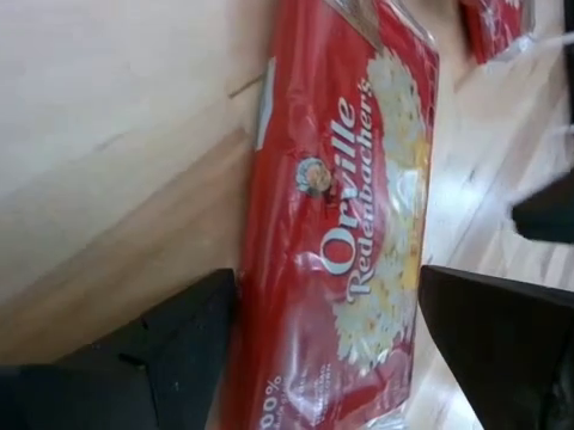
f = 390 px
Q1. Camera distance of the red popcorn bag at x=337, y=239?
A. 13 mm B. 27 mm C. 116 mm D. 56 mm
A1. C

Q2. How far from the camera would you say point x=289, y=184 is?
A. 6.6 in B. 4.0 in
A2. B

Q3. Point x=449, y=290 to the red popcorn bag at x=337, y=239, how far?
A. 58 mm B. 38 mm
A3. B

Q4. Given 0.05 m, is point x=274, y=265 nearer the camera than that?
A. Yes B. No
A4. B

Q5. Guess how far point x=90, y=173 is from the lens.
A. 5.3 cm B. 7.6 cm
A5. B

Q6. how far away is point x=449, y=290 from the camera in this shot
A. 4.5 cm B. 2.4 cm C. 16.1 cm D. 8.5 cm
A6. D

